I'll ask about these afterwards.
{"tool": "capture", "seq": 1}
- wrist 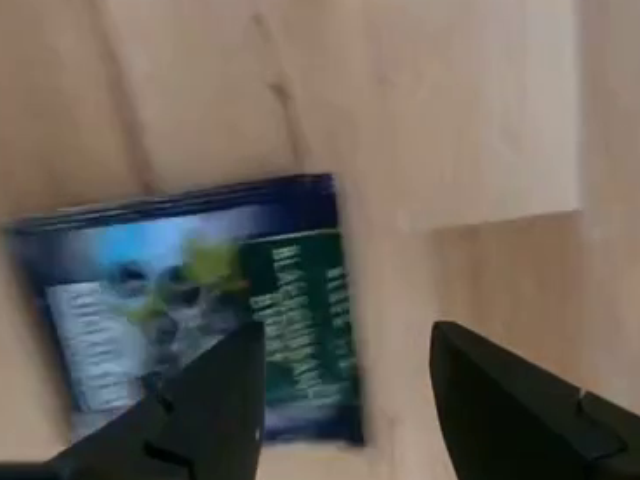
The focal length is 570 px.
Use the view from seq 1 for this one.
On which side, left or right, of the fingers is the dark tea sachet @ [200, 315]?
left

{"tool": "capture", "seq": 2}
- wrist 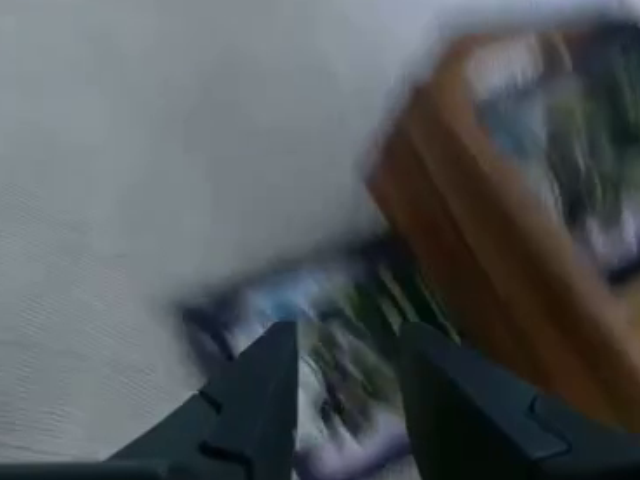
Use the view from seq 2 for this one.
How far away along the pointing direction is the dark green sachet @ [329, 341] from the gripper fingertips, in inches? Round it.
2 in

